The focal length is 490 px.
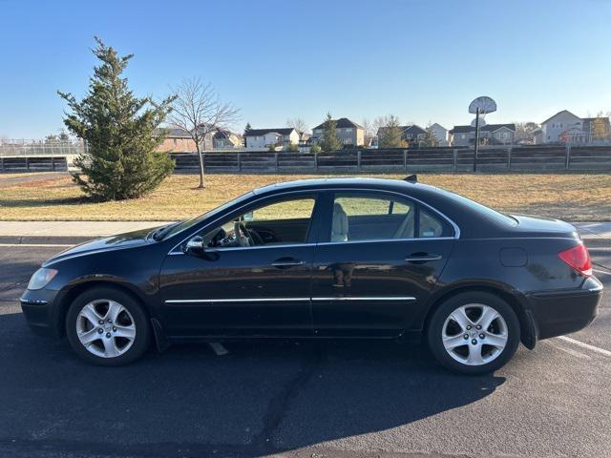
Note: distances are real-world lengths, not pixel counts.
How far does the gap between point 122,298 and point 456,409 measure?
269 centimetres

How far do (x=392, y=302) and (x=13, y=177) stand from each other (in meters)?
33.0

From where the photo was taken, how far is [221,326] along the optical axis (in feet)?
13.0

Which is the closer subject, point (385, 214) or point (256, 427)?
point (256, 427)

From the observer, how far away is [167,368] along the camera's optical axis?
13.2 ft

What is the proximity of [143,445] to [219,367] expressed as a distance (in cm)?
111

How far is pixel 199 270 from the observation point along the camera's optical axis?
3885 mm

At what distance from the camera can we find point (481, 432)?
304 cm

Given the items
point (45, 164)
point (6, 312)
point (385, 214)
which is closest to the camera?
point (385, 214)

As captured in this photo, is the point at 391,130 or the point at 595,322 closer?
the point at 595,322

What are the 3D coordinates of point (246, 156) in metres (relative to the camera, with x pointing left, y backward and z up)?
(3.66, -30.38, 4.55)

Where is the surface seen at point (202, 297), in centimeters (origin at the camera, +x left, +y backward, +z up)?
(82, -389, -54)

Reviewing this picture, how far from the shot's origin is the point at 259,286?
3840 millimetres

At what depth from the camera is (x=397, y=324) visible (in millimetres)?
3832

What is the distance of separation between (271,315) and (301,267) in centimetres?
46

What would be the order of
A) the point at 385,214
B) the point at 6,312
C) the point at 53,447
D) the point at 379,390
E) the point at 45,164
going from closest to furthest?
the point at 53,447 < the point at 379,390 < the point at 385,214 < the point at 6,312 < the point at 45,164

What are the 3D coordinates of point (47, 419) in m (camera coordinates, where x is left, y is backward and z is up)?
(1.74, -3.28, -1.28)

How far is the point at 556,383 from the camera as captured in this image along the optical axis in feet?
12.0

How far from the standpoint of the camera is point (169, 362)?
163 inches

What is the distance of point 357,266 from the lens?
378 centimetres

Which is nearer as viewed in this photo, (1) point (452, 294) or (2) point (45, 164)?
(1) point (452, 294)

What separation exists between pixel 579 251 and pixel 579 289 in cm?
30

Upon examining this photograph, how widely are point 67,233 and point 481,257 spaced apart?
29.9ft
